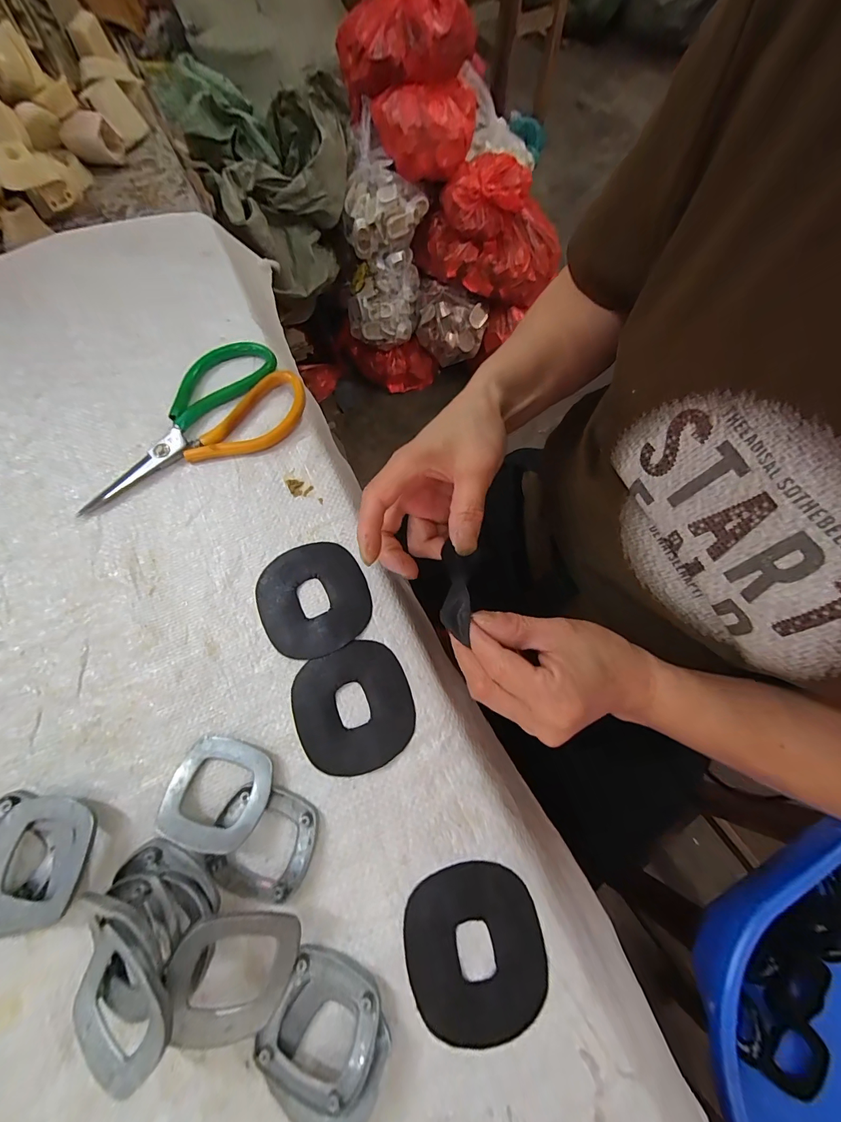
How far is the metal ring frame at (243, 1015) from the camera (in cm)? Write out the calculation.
Endpoints: (234, 913), (234, 1044)
Real span ≈ 6.8 cm
Span in the image = 1044 - 913 = 131 px
Focal length ≈ 400 px
Depth = focal length × real span / span in the image = 400 × 6.8 / 131 = 20.8 cm
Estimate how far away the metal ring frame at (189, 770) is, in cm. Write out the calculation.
Endpoints: (245, 742), (189, 851)
Real span ≈ 7.5 cm
Span in the image = √((245 - 189)² + (851 - 742)²) = 123 px
Depth = focal length × real span / span in the image = 400 × 7.5 / 123 = 24.4 cm
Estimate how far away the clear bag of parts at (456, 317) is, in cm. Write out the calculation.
Endpoints: (441, 284), (441, 368)
Real span ≈ 22.6 cm
Span in the image = 368 - 284 = 84 px
Depth = focal length × real span / span in the image = 400 × 22.6 / 84 = 107.6 cm
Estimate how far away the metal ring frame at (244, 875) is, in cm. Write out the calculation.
Endpoints: (280, 786), (246, 897)
Real span ≈ 7.0 cm
Span in the image = √((280 - 246)² + (897 - 786)²) = 116 px
Depth = focal length × real span / span in the image = 400 × 7.0 / 116 = 24.1 cm
